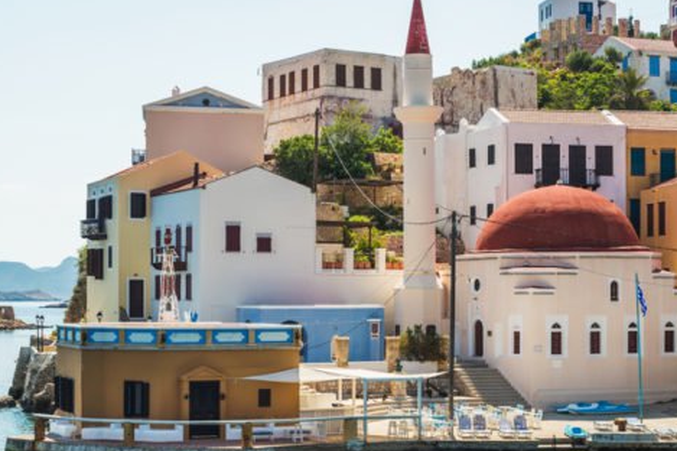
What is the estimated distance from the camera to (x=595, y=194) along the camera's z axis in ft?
150

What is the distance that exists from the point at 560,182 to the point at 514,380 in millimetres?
11563

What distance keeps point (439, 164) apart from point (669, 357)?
15.9 meters

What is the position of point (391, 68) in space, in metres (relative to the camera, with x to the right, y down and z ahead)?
(3.38, -9.91, 75.56)

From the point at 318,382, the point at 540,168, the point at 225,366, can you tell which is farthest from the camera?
the point at 540,168

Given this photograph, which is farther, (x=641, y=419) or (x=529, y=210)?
(x=529, y=210)

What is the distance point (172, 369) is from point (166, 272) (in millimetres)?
4808

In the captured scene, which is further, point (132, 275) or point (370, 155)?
point (370, 155)

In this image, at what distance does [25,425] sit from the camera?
1755 inches

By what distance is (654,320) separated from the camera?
41.8 metres

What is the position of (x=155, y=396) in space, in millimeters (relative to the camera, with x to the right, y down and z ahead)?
(-5175, 4824, 33190)

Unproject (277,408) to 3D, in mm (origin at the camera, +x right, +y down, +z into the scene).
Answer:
(-1760, 5295, 34126)

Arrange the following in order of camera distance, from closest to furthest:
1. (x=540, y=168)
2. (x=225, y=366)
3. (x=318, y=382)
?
(x=225, y=366) → (x=318, y=382) → (x=540, y=168)

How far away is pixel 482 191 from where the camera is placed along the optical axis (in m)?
50.9

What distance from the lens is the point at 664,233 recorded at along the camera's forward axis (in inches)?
1920

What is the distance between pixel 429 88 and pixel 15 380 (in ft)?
74.7

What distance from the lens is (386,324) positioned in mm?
47191

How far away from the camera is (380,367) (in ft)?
141

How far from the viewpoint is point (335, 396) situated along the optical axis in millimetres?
38781

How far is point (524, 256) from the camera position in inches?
1644

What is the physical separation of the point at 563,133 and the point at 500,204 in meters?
4.08

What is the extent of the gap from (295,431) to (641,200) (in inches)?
926

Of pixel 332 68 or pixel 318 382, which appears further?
pixel 332 68
